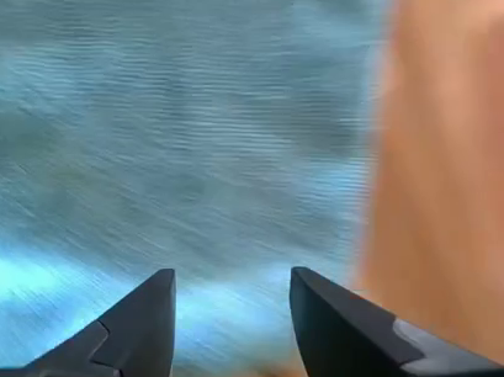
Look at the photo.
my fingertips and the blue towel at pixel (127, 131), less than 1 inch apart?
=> nope
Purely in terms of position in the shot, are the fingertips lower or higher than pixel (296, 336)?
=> higher
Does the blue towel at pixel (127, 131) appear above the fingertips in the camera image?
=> yep
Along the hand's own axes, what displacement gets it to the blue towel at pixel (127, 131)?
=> left by 3.4 cm; up by 3.6 cm; forward by 3.9 cm
